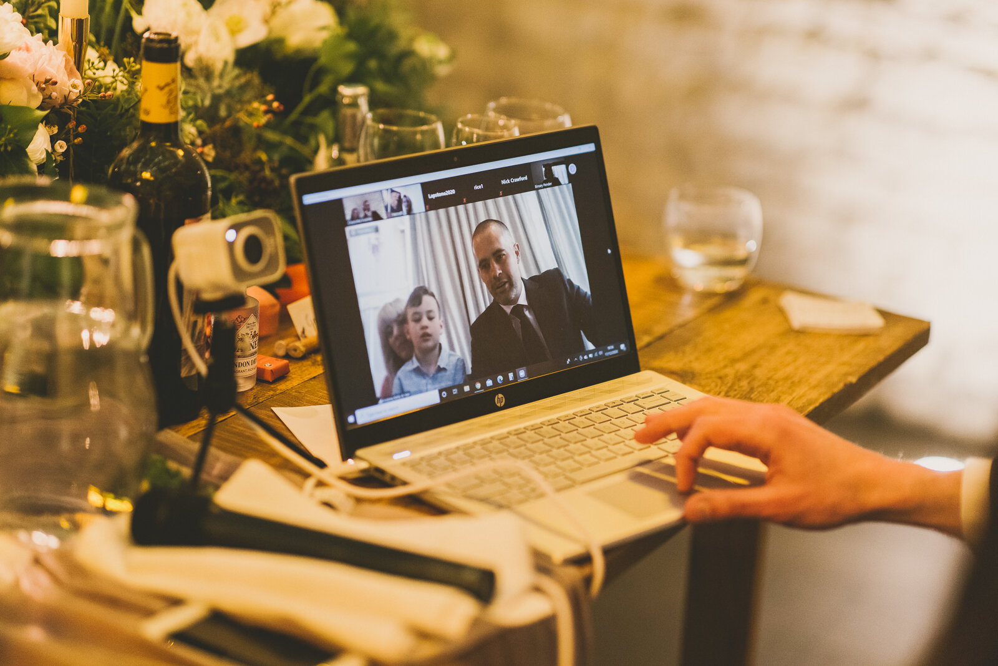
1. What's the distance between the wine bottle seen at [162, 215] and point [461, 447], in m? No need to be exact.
0.28 meters.
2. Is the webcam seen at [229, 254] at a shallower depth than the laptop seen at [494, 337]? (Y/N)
Y.
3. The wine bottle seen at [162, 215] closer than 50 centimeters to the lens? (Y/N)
N.
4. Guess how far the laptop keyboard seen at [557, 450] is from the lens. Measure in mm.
991 millimeters.
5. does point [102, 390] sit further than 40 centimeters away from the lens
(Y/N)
Y.
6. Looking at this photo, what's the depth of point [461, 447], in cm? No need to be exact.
99 centimeters.
